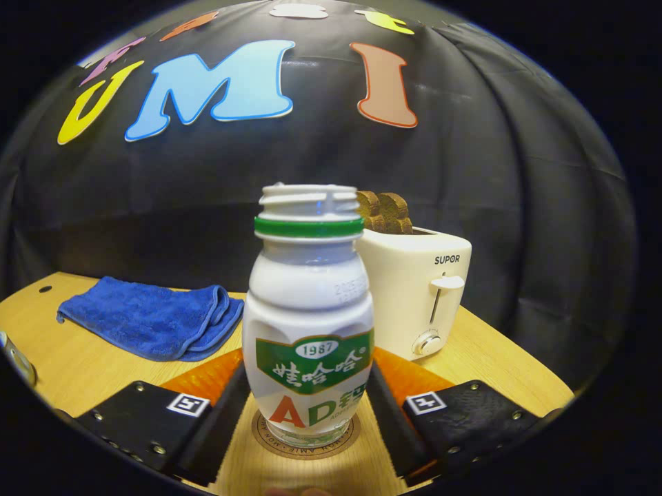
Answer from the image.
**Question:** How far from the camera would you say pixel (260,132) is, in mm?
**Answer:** 321 mm.

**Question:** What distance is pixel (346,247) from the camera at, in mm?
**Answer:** 79 mm.

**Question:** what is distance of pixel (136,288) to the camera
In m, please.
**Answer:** 0.289 m.

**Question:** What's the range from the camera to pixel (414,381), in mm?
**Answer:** 89 mm.

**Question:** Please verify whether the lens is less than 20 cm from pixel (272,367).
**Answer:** Yes.

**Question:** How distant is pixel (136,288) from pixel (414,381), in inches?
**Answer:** 18.0 in.

